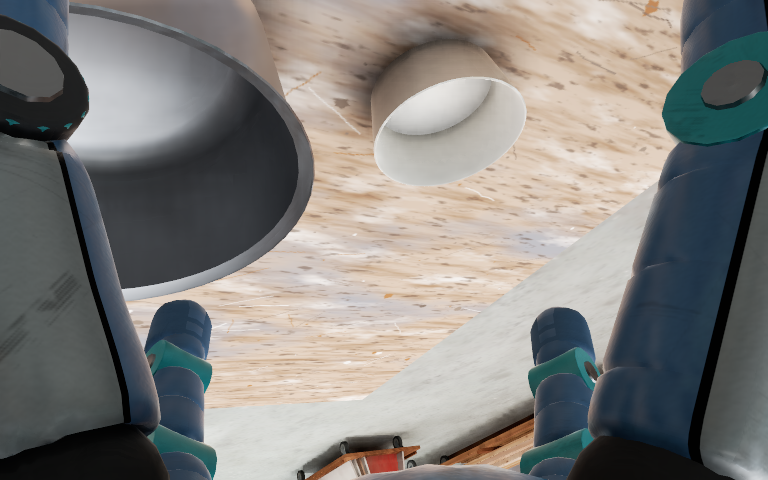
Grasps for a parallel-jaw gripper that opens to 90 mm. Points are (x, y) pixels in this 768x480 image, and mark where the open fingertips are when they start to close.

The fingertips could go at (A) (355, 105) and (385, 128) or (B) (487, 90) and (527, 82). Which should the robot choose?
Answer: B

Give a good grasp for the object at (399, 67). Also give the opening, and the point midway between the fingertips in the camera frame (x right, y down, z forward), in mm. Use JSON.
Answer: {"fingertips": [[475, 100], [535, 91]], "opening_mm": 51, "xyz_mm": [97, -114, 462]}

